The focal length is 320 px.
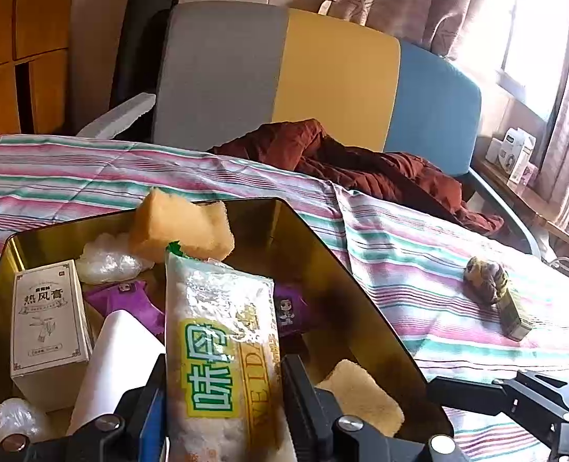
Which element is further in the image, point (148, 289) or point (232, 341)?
point (148, 289)

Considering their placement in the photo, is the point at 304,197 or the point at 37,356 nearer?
the point at 37,356

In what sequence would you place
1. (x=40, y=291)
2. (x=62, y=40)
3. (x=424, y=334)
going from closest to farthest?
(x=40, y=291) < (x=424, y=334) < (x=62, y=40)

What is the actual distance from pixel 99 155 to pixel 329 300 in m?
0.434

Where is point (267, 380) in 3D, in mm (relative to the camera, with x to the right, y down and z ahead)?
(-5, 53, 104)

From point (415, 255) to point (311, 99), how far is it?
69.9cm

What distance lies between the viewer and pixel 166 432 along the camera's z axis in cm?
8.1

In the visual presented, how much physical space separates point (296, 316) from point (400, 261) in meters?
0.208

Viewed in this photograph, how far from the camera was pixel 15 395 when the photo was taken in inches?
5.44

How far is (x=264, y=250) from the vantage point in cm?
34.2

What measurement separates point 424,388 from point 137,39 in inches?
47.29

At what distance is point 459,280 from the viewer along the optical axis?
15.96 inches

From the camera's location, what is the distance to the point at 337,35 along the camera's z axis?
2.900 ft

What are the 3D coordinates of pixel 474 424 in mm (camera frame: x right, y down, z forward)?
(185, 162, 214)

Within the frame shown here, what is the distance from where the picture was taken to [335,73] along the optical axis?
92.2 cm

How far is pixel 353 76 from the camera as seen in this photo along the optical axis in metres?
0.927

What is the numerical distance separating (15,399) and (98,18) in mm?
1406

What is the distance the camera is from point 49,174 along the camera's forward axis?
1.277 feet

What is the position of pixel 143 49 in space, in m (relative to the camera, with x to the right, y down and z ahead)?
(-0.447, -0.654, 0.902)

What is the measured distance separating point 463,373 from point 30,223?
505 mm

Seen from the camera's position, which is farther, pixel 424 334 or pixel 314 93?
pixel 314 93

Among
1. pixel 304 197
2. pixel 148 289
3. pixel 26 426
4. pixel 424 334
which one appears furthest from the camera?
pixel 304 197

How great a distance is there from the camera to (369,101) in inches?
37.65
